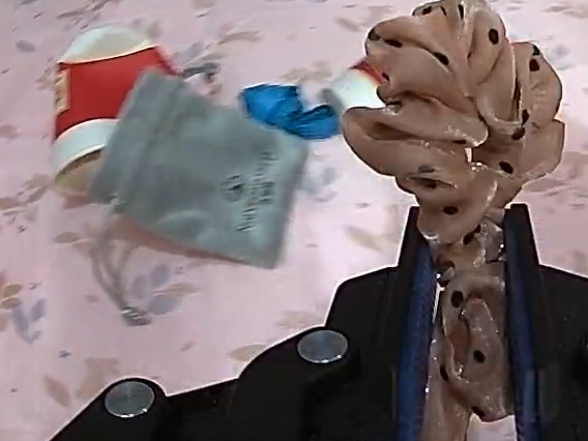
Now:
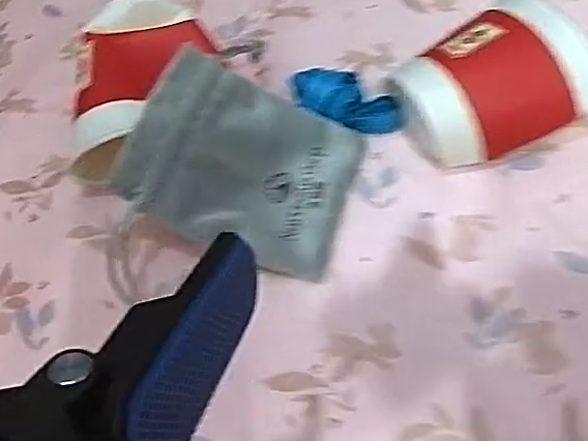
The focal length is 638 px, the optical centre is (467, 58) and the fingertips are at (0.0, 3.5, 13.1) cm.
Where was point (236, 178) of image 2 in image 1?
[197, 182]
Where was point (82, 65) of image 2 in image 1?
[58, 92]
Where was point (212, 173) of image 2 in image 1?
[177, 178]
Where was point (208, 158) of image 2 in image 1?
[172, 166]
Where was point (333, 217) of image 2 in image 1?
[282, 212]
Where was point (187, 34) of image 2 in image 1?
[149, 60]
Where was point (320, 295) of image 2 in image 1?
[273, 278]
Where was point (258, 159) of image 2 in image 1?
[215, 165]
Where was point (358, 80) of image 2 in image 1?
[299, 92]
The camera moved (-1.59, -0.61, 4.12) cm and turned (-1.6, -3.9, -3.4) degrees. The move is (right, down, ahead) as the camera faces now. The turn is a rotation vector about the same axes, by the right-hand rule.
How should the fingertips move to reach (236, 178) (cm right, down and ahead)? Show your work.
In image 1: (197, 182)
Lens distortion: noticeable, but triangulation still works here
Corrected for the turn = (197, 182) rotated by (1.6, 3.9, 3.4) degrees = (242, 146)
Disparity in y = 146 - 178 = -32 px
Pixels from centre = 146 - 58 = 88 px
Depth = (focal length × move down - pixels from centre × move ahead) / disparity = (638 × (-0.61) - 88 × 4.12) / (-32) = (-389.18 - 362.56) / (-32) = -751.74 / (-32) = 23.5 cm
Right of the camera ≈ -9.0 cm
Down from the camera ≈ 4.7 cm
From the fingertips = (right, down, depth) - fingertips = (-9.0, 4.7, 23.5) - (0.0, 3.5, 13.1) = (-9.0, 1.2, 10.4) cm
If I closed now, would that point be between the fingertips? no
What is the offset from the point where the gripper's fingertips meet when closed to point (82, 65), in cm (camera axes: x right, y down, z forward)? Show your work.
In image 1: (58, 92)
Lens distortion: too large to triangulate
Depth by eye ≈ 25.2 cm
Right of the camera ≈ -17.5 cm
Down from the camera ≈ 0.3 cm
From the fingertips = (right, down, depth) - fingertips = (-17.5, 0.3, 25.2) - (0.0, 3.5, 13.1) = (-17.5, -3.2, 12.1) cm
If I closed now, would that point be between the fingertips? no
